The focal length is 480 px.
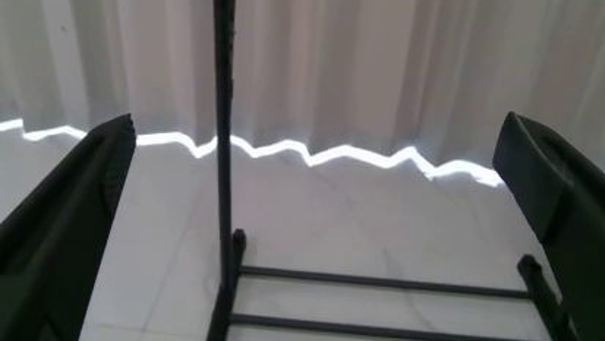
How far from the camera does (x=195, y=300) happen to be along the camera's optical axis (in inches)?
41.92

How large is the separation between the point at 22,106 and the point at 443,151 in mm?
1268

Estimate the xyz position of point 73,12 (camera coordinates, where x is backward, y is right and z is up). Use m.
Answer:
(-1.228, -0.613, 0.425)

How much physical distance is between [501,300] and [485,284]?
0.052 metres

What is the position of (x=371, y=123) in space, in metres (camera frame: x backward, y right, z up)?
(-1.395, 0.199, 0.137)

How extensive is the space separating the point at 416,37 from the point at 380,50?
9.9cm

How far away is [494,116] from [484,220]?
0.953ft

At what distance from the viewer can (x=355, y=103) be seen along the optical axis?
1.371 m

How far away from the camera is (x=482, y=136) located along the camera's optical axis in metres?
1.377

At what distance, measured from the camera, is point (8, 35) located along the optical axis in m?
1.274

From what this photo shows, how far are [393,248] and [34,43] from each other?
1149 millimetres

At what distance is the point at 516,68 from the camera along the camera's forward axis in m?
1.225

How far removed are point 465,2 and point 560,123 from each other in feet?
1.426

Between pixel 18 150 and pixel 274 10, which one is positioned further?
pixel 18 150

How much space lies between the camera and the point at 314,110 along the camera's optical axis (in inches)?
52.74

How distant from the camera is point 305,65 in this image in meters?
1.268

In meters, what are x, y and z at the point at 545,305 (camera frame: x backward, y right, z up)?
(-1.132, 0.553, -0.306)

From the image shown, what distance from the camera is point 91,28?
1.282 metres

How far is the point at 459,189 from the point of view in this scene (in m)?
1.465

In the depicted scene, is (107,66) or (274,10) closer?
(274,10)

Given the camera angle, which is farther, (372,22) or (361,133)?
(361,133)
